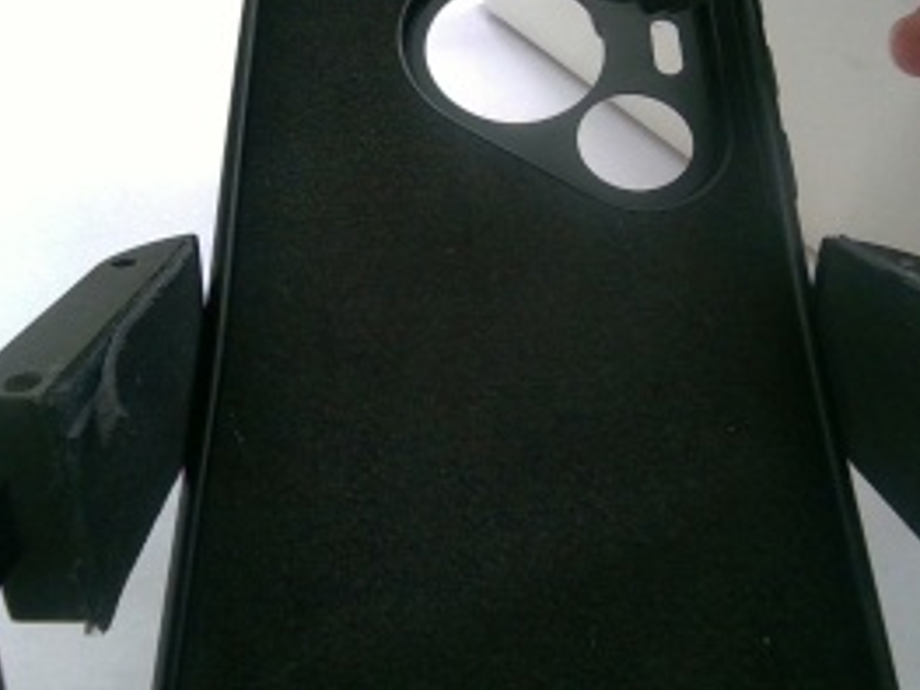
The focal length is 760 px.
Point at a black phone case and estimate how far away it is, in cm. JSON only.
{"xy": [515, 499], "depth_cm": 8.2}
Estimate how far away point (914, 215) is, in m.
0.24
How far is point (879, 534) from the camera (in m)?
0.19
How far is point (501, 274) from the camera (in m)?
0.10
